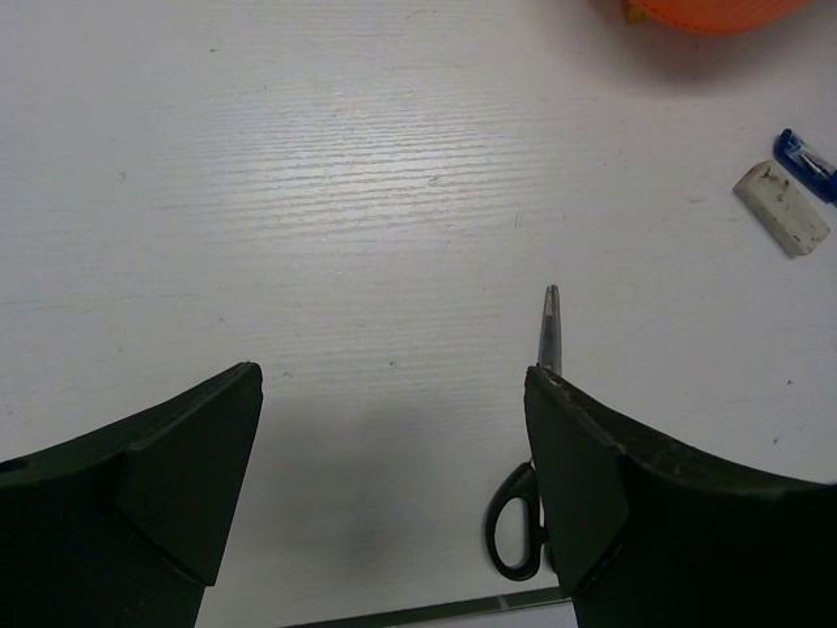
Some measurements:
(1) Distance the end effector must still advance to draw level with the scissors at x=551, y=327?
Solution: 89 millimeters
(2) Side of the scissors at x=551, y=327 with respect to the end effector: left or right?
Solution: Right
